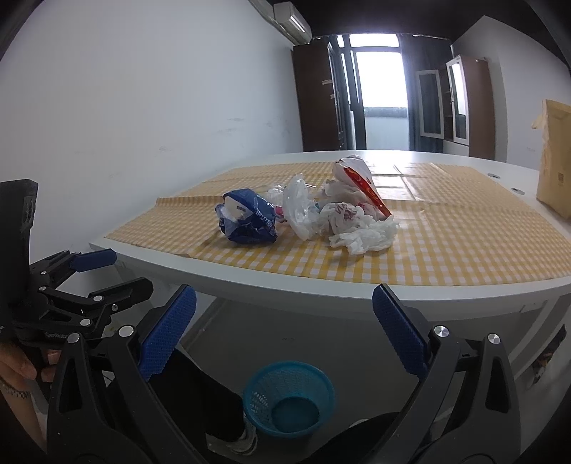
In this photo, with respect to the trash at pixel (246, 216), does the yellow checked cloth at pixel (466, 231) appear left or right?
right
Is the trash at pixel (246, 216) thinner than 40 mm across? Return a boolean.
false
